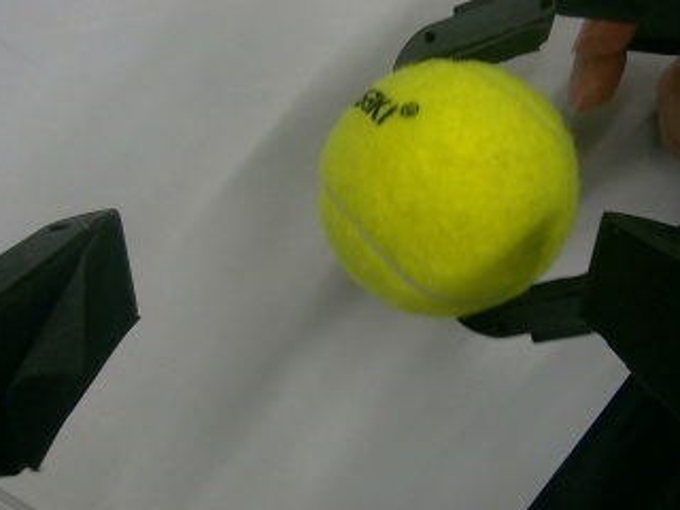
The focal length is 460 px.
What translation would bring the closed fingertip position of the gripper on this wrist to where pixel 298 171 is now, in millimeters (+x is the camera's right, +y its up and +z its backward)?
(-21, 30, -80)

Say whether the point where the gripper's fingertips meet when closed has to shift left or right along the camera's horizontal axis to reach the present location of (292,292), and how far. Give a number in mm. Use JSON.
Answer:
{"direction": "left", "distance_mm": 24}

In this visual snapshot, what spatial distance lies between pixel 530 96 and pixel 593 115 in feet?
0.394

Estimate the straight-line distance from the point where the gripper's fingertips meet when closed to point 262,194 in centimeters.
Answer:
8.9

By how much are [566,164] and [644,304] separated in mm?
37

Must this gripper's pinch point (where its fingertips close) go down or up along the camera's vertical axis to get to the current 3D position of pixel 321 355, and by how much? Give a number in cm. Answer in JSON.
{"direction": "down", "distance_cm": 4.6}

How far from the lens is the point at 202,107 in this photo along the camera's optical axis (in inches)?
7.21

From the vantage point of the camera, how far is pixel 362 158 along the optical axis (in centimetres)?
10.1

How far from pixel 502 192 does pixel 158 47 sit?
6.00 inches

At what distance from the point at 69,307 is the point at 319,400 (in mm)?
138

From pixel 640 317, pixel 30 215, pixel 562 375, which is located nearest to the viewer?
pixel 640 317

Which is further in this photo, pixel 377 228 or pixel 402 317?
pixel 402 317

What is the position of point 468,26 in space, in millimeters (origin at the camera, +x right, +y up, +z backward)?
(32, 56, -113)

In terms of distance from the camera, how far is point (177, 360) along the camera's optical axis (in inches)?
7.35

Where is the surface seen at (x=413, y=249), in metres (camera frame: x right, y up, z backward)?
(0.016, 0.001, -0.100)

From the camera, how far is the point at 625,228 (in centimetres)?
7.9

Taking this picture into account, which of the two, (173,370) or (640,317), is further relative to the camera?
(173,370)

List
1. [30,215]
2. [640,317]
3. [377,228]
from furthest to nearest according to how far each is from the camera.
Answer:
1. [30,215]
2. [377,228]
3. [640,317]

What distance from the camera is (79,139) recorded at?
180 millimetres

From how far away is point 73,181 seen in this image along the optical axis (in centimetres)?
18.0

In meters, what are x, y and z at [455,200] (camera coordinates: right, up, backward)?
(0.024, 0.011, -0.094)

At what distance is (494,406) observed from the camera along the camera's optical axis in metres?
0.199

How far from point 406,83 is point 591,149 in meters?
0.134

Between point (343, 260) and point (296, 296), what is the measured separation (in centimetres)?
8.1

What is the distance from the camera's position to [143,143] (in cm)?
18.2

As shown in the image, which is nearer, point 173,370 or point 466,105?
point 466,105

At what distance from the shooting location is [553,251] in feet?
0.331
